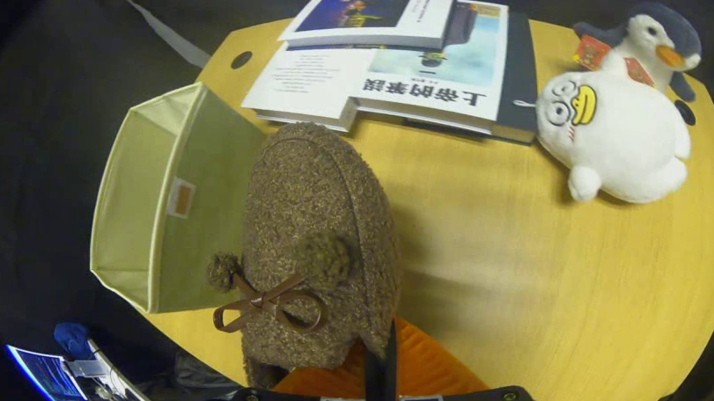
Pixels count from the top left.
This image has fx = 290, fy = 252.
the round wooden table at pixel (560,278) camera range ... 10.0 inches
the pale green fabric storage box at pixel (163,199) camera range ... 9.1 inches
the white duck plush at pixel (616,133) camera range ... 7.1 inches
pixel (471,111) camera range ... 10.4 inches
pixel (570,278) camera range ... 9.9 inches
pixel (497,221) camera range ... 11.7 inches
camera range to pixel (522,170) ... 11.9 inches
